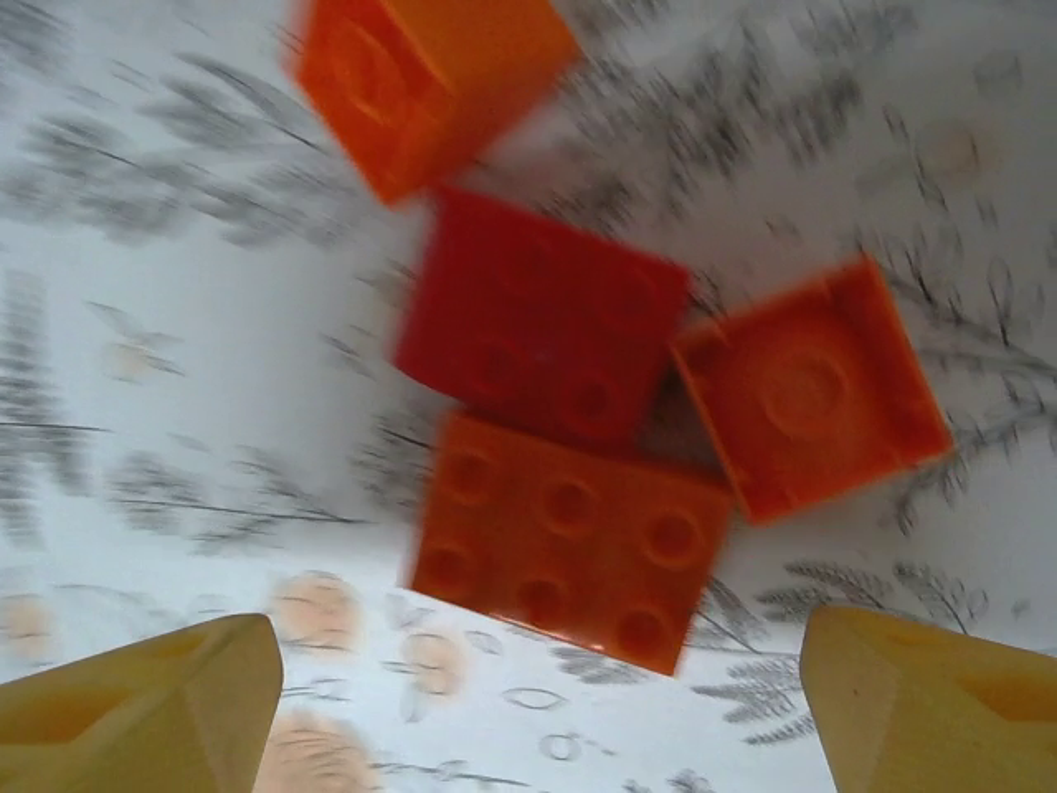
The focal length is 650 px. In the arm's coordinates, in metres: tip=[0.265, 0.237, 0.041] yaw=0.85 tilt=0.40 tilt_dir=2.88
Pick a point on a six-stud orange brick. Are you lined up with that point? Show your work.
Six-stud orange brick: at (568, 539)
Going straight down, the gripper lands at: (551, 615)
Gap right in the picture: about 0.003 m
Gap up in the picture: about 0.012 m
Picture right, in the arm's axes = (cos(yaw), sin(yaw)) = (cos(0.85), sin(0.85)) = (0.660, 0.751)
Picture up, in the arm's axes = (-sin(yaw), cos(yaw)) = (-0.751, 0.660)
Move = gap right * picture right + gap up * picture up = 0.003 * (0.660, 0.751) + 0.012 * (-0.751, 0.660) = (-0.007, 0.010) m
New position = tip + move = (0.265, 0.237) + (-0.007, 0.010) = (0.258, 0.247) m
Distance to move = sqrt((-0.007)^2 + 0.010^2) = 0.012 m
Lined up (within 0.02 m)? 0.012 < 0.02, so yes
